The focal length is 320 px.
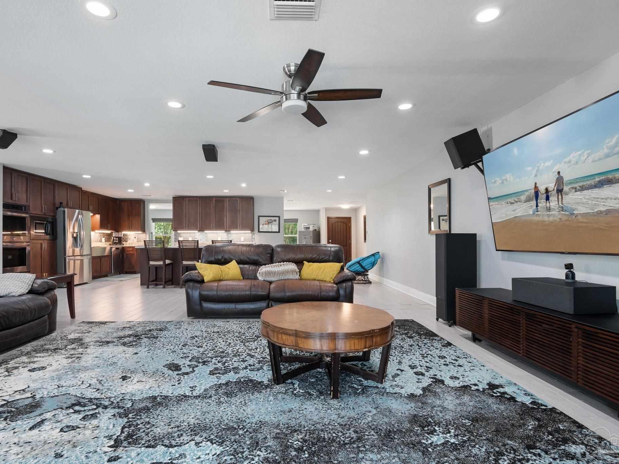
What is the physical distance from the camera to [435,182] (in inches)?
193

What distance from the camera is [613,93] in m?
2.13

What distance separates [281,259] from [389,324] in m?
2.78

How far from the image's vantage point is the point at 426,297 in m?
5.20

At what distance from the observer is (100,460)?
1406 millimetres

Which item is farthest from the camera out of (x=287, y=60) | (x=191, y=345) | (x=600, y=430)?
(x=191, y=345)

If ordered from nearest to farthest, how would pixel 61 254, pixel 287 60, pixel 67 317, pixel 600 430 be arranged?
pixel 600 430 → pixel 287 60 → pixel 67 317 → pixel 61 254

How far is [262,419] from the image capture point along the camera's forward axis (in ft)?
5.77

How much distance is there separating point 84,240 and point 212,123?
236 inches

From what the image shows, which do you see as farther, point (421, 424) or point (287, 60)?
point (287, 60)

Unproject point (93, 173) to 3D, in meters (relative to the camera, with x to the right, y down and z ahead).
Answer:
(-4.27, -1.15, 6.16)

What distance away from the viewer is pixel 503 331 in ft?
9.04

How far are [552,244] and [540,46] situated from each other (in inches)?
59.8

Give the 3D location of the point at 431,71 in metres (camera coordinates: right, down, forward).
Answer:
(0.96, -1.26, 2.56)

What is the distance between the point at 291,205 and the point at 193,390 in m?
9.81

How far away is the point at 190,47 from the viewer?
215cm

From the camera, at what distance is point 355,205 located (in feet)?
38.3

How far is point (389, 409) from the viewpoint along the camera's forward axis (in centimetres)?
190

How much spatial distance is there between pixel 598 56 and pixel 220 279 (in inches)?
169

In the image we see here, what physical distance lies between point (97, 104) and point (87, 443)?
113 inches

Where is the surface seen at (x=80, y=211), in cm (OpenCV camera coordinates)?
(-544, -49, 741)

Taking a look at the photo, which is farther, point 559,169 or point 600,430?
point 559,169
